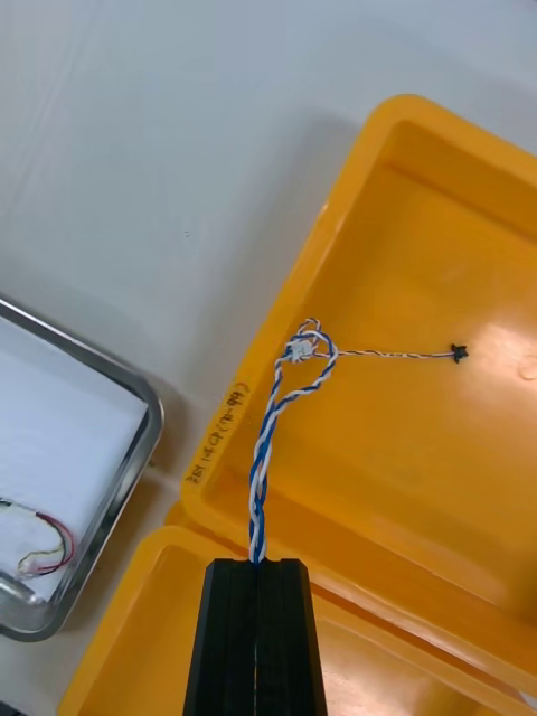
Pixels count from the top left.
Which one is closer up, the surface at (324, 239) or the surface at (351, 463)?
A. the surface at (324, 239)
B. the surface at (351, 463)
A
the depth at the small black plug at (457, 352)?
A. 340 mm
B. 649 mm
C. 178 mm
A
What's the camera's distance to the surface at (141, 153)?
A. 232 mm
B. 338 mm
B
How far off is the surface at (241, 222) from whoever took this picture?
A. 340 mm
B. 234 mm
A
